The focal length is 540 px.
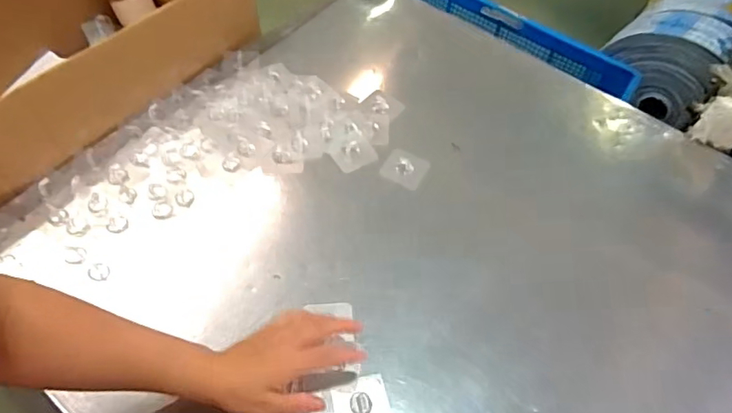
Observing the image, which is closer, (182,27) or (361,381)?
(361,381)

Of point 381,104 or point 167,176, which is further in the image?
point 381,104

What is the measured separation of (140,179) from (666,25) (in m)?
1.575

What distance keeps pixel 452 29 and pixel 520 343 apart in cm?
53.6

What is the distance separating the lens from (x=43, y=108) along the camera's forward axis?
2.150ft

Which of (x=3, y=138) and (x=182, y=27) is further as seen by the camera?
(x=182, y=27)

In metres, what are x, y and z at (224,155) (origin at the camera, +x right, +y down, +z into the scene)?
(-0.187, -0.068, 0.713)

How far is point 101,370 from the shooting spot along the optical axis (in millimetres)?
444

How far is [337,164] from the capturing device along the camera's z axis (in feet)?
2.383

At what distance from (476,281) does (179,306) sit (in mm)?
341

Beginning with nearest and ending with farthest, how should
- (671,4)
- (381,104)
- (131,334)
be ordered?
(131,334)
(381,104)
(671,4)

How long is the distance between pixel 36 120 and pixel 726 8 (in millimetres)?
1849

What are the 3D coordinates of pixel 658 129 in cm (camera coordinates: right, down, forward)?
(43.4, -11.4, 80.7)

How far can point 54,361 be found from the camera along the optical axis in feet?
1.361

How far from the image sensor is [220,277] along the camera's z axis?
61.7cm

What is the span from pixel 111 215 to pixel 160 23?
27.7 centimetres

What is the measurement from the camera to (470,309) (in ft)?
2.033

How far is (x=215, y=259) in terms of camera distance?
2.061ft

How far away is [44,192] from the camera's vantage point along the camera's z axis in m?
0.660

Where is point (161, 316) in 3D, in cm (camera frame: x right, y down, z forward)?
(-22.3, 12.0, 58.7)

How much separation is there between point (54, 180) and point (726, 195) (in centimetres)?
90.9

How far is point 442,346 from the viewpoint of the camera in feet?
1.950

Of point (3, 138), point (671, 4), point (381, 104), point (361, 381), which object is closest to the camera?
point (361, 381)
